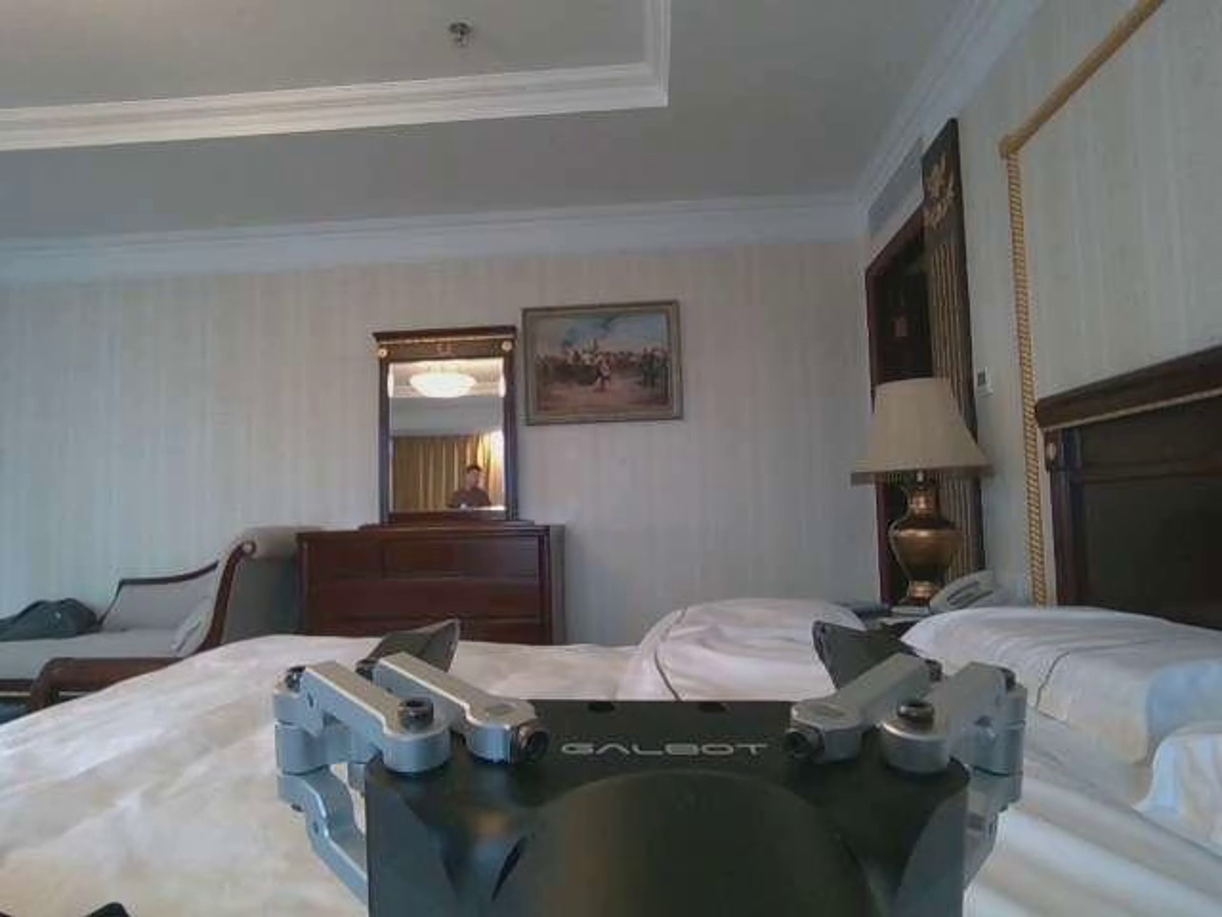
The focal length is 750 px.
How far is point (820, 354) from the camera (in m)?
3.599
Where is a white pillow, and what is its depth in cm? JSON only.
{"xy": [1121, 677], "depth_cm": 104.7}
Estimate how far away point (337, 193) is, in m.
3.444
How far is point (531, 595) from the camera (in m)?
3.190
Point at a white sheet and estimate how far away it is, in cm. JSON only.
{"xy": [138, 788], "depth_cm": 85.5}
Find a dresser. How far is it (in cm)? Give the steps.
Pixel: (375, 581)
Edge pixels: (302, 582), (562, 582)
Apparent size = 562 - 302 = 260 px
Real size ≈ 114.3 cm
Depth = focal length · real size / apparent size = 750 · 114.3 / 260 = 329.7 cm
